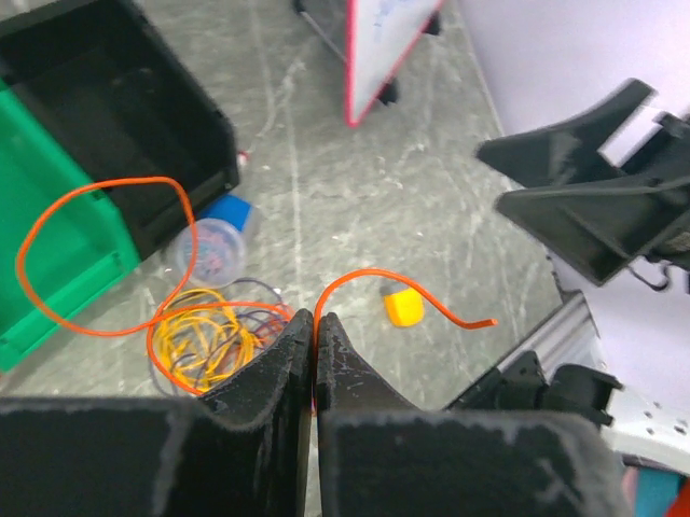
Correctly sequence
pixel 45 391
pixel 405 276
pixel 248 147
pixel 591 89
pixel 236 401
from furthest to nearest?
pixel 591 89 → pixel 405 276 → pixel 248 147 → pixel 45 391 → pixel 236 401

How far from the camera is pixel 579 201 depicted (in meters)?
0.264

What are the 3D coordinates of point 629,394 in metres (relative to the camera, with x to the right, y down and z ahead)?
(0.314, 0.151, 0.514)

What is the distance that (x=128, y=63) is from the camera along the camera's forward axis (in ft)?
1.308

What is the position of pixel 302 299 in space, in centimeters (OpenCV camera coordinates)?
(-4.5, 4.4, 49.2)

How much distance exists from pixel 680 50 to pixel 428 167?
0.348 metres

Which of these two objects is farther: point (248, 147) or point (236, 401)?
point (248, 147)

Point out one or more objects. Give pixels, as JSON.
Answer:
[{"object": "single orange cable", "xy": [97, 185]}]

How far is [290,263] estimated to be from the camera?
49.0 centimetres

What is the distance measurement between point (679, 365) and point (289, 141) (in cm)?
69.7

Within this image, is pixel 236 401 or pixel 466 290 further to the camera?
pixel 466 290

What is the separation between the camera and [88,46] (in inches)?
15.49

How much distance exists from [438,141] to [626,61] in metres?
0.278

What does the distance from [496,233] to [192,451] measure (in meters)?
0.715

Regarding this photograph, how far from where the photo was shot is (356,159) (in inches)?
22.31

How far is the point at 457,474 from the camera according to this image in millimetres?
31

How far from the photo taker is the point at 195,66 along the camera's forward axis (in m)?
0.463

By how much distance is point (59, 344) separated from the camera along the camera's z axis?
0.359 m
